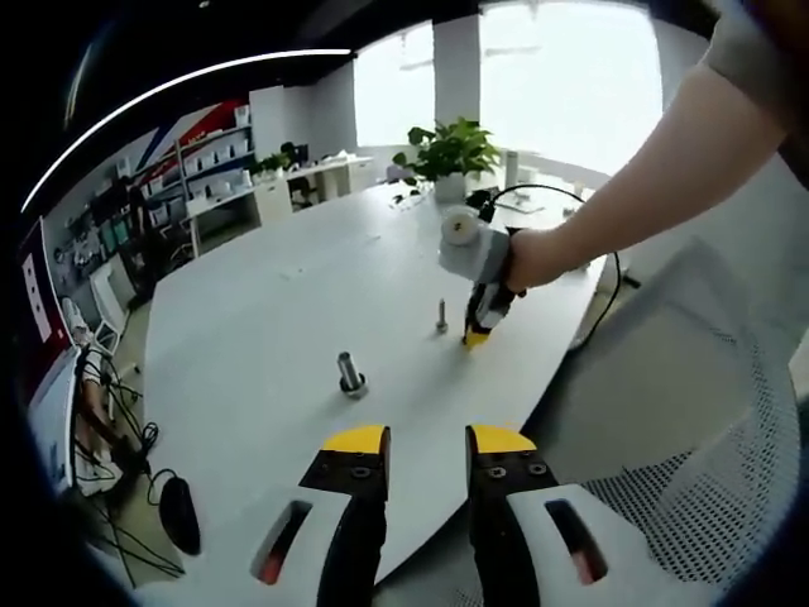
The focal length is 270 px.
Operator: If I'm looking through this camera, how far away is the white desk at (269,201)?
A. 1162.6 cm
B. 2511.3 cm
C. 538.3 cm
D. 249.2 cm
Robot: D.
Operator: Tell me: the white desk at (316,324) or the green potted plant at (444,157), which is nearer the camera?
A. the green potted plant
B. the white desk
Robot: B.
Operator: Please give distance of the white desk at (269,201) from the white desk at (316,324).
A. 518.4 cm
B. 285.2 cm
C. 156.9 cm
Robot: B.
